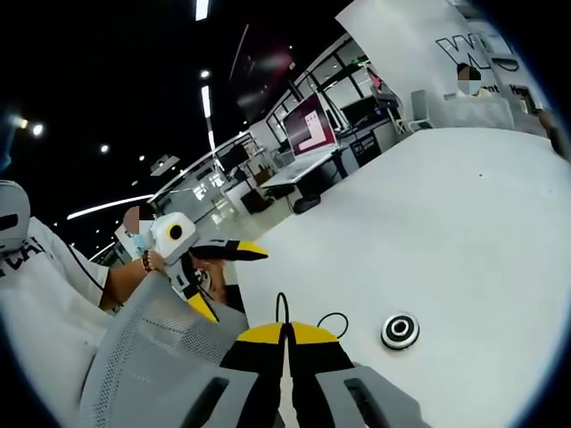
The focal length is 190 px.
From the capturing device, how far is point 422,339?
0.136 m

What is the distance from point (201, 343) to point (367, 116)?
255.3cm

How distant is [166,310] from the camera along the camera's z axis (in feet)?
0.717

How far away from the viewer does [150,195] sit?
13.393 ft

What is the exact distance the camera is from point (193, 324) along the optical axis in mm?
233

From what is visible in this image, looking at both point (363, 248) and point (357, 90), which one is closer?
point (363, 248)

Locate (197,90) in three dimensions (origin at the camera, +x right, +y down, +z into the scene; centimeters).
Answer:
(-139.0, -212.3, 210.4)

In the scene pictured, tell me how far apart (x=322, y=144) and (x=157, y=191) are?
5091 mm

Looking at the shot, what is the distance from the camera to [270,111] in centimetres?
429.6

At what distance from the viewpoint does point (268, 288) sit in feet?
1.162

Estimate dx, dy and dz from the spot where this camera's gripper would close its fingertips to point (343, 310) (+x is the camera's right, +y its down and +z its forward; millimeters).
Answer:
(73, 52, 105)

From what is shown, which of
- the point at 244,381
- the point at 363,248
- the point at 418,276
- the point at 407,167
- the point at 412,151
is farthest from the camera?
the point at 412,151

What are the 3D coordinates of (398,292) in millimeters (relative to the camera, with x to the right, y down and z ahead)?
(144, 85, 204)

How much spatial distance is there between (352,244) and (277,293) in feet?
0.544

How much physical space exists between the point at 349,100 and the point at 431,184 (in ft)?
11.155

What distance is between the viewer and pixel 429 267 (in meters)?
0.203

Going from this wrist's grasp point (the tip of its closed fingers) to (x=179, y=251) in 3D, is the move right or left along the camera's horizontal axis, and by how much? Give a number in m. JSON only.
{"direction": "left", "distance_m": 0.169}

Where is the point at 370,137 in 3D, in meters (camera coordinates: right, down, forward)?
(0.929, -0.998, 1.785)

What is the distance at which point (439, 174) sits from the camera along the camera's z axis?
0.355 m

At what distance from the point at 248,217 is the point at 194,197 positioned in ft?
6.321

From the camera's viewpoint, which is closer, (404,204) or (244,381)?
(244,381)

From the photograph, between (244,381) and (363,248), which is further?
(363,248)

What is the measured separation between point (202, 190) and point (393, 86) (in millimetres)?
4478

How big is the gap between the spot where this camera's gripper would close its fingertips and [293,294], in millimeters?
190

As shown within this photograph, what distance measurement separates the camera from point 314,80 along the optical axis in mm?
2970

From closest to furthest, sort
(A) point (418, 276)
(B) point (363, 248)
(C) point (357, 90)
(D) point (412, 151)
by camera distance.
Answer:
(A) point (418, 276)
(B) point (363, 248)
(D) point (412, 151)
(C) point (357, 90)

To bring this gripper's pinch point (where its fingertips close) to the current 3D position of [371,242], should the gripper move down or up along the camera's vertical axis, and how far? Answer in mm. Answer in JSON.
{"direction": "up", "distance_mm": 35}
